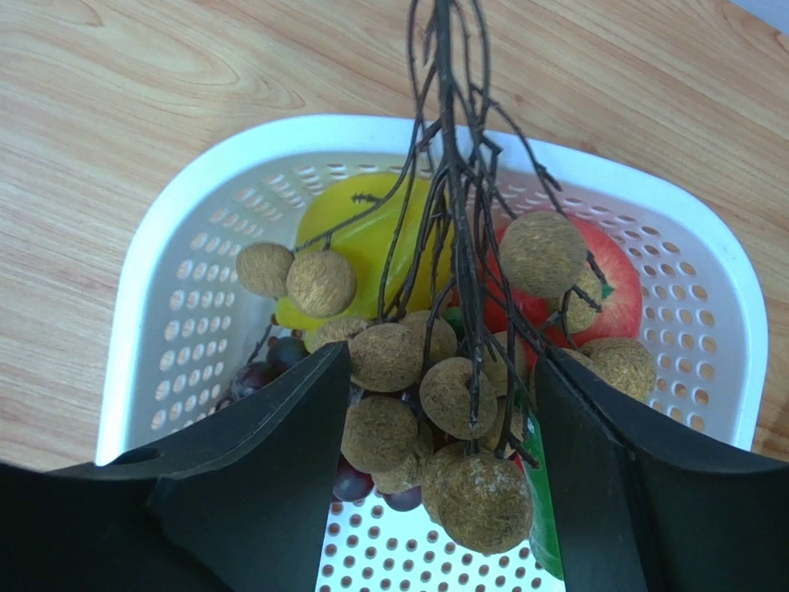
**Which way to the dark twig near (474,386) from the tool tip, left or right?**
Right

**Guess how far the red apple near (613,289) is from the lens. Give it in cm.**
20.8 cm

**how far is the basket near (169,247) in front of gripper along the direction its pointing
Give it in cm.**
4.0 cm

